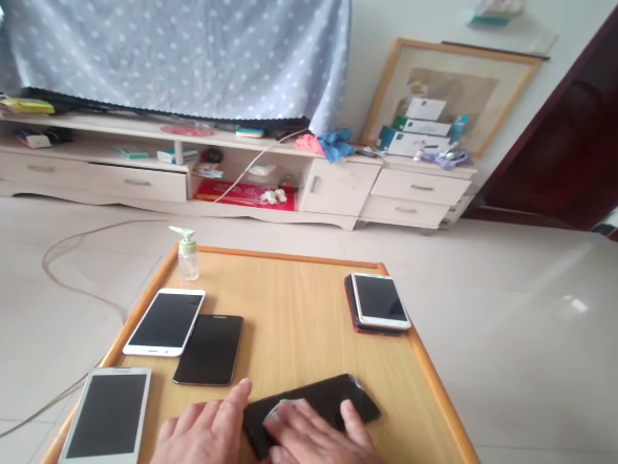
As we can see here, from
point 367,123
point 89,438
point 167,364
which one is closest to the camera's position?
point 89,438

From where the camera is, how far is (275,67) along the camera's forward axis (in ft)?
5.028

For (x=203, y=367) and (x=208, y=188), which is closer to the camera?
(x=203, y=367)

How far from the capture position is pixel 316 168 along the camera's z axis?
65.61 inches

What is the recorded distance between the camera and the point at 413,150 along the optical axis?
5.749ft

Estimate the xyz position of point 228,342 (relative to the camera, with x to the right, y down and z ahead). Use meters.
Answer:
(-0.109, 0.198, 0.423)

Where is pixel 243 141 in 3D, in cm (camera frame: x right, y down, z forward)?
(-31.6, -55.5, 161.2)

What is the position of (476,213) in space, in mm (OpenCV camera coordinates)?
(1055, -142, 2303)

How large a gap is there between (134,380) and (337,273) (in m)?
0.422

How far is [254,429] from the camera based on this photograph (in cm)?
32.0

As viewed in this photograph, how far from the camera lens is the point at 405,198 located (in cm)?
184.3

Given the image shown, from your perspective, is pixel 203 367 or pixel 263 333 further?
pixel 263 333

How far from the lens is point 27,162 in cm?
158.7

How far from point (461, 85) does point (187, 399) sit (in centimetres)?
204.8

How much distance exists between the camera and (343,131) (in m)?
1.722

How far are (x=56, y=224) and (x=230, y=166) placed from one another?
1054mm

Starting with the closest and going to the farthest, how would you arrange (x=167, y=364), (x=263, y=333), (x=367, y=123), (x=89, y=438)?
(x=89, y=438) → (x=167, y=364) → (x=263, y=333) → (x=367, y=123)

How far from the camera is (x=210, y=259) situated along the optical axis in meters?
0.630

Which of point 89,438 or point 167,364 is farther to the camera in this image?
point 167,364

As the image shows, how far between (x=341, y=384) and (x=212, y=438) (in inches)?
7.26

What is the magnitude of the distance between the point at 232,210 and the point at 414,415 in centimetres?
155.8

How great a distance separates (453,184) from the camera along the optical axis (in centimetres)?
181.2

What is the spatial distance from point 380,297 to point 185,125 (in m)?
1.594
